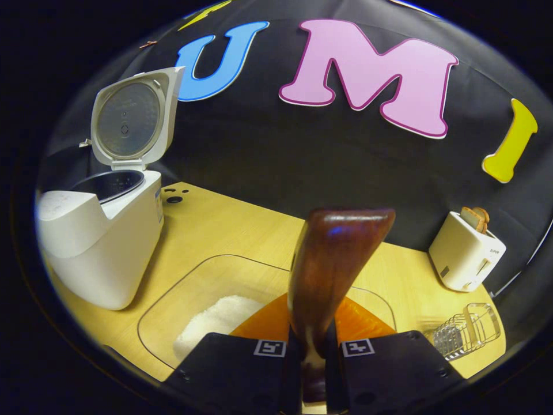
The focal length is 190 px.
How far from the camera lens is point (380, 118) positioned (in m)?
0.282

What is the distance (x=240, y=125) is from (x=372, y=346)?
19.00 inches

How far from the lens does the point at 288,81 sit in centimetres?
29.9

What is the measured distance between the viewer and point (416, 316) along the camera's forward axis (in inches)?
7.97

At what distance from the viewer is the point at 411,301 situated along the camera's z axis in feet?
0.789

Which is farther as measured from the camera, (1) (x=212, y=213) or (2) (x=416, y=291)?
(1) (x=212, y=213)

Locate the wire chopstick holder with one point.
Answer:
[466, 331]

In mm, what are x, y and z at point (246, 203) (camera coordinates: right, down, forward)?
(-97, -16, 585)

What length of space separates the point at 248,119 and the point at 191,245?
1.140 feet

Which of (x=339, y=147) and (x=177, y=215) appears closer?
(x=339, y=147)

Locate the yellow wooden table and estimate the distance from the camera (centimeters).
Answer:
[236, 225], 47.0 centimeters

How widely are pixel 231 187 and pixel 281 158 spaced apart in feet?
0.691

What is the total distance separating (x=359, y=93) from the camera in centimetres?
26.4

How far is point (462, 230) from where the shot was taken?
25.9 cm

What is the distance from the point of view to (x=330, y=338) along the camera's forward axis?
67 mm

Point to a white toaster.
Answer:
(466, 253)

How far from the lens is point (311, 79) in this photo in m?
0.279

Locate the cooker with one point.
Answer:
(103, 242)

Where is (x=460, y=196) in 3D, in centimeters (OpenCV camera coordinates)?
(46.9, -4.0, 29.6)

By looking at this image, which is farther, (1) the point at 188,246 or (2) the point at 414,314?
(1) the point at 188,246

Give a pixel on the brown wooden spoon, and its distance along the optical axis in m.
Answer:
[334, 259], 0.059 m

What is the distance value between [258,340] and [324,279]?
4.7cm
